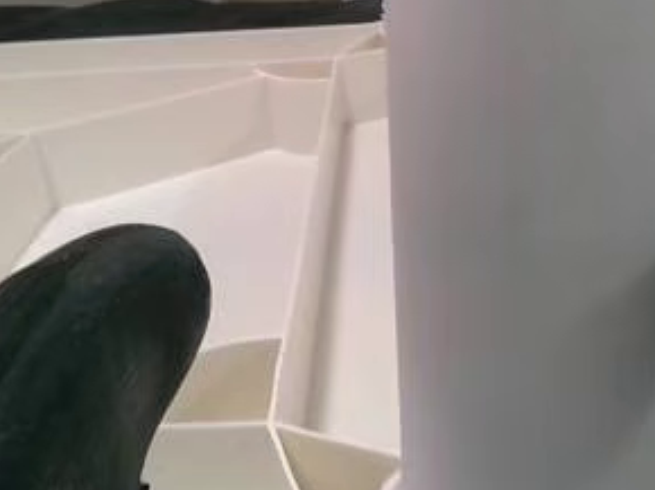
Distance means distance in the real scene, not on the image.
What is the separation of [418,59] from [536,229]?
0.02 metres

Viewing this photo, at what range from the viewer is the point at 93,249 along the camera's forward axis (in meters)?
0.09

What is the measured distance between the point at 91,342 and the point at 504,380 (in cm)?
4.4

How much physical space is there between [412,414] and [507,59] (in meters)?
0.04

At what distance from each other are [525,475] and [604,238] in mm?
28

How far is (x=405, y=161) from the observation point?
9.8cm

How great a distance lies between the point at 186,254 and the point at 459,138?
3.1 centimetres

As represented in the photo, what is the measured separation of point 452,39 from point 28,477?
0.05 m

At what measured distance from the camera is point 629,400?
99 mm

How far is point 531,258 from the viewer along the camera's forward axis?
92 mm

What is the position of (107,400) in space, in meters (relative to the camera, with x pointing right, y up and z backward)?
(-0.018, -0.012, -0.077)

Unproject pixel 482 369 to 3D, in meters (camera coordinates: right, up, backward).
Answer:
(0.017, -0.013, -0.098)

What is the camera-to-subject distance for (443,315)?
9.9 cm

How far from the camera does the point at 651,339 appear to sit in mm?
97

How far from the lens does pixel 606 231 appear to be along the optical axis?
9.2cm

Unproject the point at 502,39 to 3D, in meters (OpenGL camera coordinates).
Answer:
(0.017, 0.020, -0.085)

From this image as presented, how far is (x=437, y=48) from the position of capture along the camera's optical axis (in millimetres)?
89

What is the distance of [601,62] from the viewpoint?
8.6 centimetres
